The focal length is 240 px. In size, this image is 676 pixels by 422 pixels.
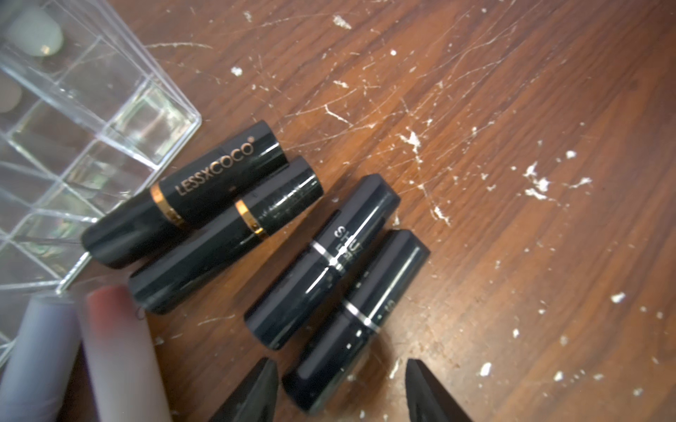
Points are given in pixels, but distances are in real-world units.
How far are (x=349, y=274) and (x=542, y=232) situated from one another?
10.3 centimetres

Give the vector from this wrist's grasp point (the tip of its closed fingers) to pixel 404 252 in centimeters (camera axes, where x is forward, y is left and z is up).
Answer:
(0.3, -2.7, 4.1)

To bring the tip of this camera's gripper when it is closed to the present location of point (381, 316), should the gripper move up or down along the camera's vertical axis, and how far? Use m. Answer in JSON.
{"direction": "up", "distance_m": 0.018}

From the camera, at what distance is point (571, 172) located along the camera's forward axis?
0.420 ft

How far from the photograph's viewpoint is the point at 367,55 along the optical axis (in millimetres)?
125

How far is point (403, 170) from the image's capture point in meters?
0.120

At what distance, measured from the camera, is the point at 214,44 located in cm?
11.8

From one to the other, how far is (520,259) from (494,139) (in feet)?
0.195

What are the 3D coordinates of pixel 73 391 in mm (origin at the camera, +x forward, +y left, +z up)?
(97, 110, -62)

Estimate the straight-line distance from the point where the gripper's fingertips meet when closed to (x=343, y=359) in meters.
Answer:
0.006

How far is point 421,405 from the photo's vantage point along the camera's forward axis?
73 millimetres

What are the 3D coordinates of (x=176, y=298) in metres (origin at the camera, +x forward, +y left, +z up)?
(0.091, 0.062, -0.025)

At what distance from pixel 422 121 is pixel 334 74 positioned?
0.051m

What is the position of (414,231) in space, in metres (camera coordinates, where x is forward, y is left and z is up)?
(0.117, -0.038, -0.001)

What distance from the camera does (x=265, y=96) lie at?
118 millimetres

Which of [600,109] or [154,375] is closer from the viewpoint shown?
[154,375]

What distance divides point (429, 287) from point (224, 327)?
9.6cm

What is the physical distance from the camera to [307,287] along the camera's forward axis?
0.092 m

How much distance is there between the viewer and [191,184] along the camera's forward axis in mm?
92

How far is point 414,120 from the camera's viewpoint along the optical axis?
123 millimetres

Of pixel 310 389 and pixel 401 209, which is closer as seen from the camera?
pixel 310 389

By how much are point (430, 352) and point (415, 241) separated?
0.051 metres

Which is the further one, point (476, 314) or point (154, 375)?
point (476, 314)

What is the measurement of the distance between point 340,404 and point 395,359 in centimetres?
3.1

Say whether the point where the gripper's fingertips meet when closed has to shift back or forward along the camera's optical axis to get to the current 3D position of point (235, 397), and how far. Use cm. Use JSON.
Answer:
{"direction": "back", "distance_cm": 2.4}
